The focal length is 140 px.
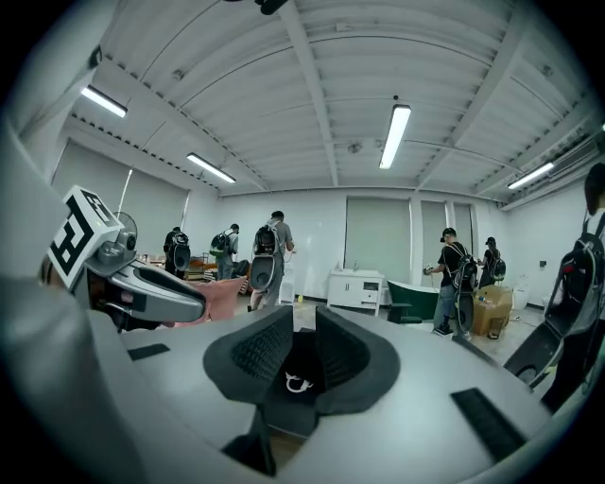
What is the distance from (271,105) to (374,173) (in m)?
2.317

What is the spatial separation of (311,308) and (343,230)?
1.808 metres

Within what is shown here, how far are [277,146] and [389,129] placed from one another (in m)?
1.742

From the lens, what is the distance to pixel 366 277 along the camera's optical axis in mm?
2423

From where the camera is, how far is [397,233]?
2857 millimetres

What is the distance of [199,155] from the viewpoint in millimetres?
2387

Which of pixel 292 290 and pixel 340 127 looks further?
pixel 292 290

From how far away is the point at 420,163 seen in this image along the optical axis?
2.028 metres

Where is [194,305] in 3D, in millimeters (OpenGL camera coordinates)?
(-116, -74, -120)

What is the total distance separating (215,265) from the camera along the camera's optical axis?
11.798ft

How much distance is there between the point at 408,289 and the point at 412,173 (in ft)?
7.474

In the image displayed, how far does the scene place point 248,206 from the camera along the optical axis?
396.1 centimetres

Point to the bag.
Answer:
[304, 371]

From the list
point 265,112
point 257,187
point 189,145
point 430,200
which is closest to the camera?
point 265,112

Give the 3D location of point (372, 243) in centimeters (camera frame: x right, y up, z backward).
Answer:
(151.2, -16.6, -298.4)

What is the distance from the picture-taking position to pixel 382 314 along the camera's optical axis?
2.300 metres

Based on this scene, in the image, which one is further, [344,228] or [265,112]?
[344,228]

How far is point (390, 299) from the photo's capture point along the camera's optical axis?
2555 millimetres
